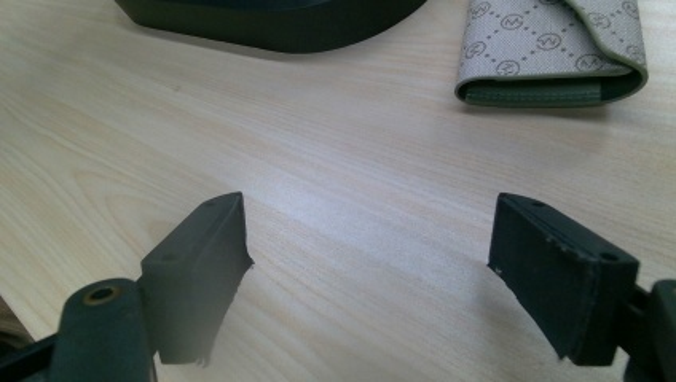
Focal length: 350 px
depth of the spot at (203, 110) 20.8 centimeters.
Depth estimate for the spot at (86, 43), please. 29.6 centimeters.
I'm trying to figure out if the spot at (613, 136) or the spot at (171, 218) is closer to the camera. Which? The spot at (613, 136).
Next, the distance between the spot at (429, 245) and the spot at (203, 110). 15.5 centimeters.
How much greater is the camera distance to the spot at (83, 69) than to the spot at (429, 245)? 14.4 centimeters.
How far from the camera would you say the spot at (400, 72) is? 17.7 centimeters.
